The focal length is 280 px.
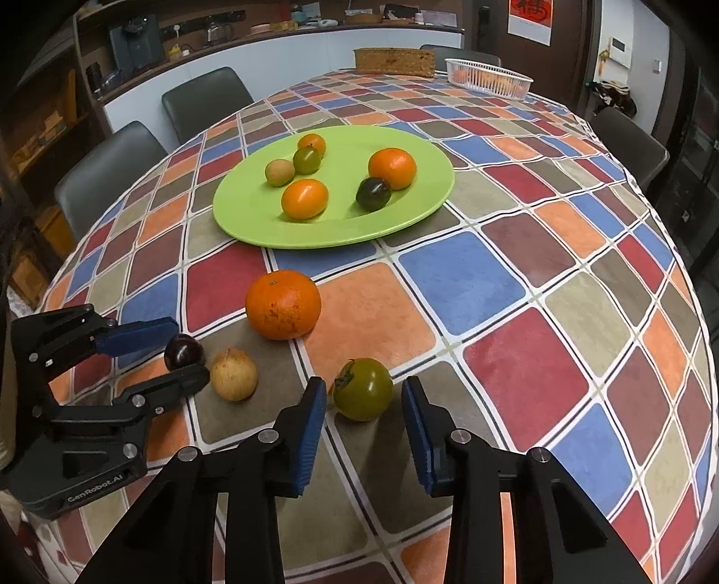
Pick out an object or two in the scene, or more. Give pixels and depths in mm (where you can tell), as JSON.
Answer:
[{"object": "dark plum", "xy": [184, 352], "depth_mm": 129}, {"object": "tan round fruit", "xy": [233, 374], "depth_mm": 120}, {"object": "green plate", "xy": [404, 215], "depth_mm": 178}, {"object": "green persimmon", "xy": [363, 388], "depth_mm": 113}, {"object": "white basket", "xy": [487, 77]}, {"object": "wicker box", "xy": [395, 62]}]

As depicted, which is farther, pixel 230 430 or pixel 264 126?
pixel 264 126

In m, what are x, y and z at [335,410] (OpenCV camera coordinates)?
(-0.014, 0.050, 0.130)

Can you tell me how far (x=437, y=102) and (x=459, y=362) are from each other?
513 mm

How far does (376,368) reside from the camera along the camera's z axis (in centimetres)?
11.8

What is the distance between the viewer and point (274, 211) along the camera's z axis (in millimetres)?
213

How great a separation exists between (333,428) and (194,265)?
0.170 m

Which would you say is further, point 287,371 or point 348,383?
point 287,371

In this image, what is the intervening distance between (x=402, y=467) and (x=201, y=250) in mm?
219

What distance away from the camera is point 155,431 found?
12.2 centimetres

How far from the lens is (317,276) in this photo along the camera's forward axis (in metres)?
0.177

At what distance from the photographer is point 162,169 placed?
0.347 meters

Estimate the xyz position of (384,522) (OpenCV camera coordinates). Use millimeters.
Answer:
(9, 96, 99)

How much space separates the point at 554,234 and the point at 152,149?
38.74 inches

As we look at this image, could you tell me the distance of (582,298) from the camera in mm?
157

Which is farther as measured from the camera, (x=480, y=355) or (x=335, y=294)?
(x=335, y=294)

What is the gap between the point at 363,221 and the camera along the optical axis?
0.183m

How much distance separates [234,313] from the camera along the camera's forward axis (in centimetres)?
16.5
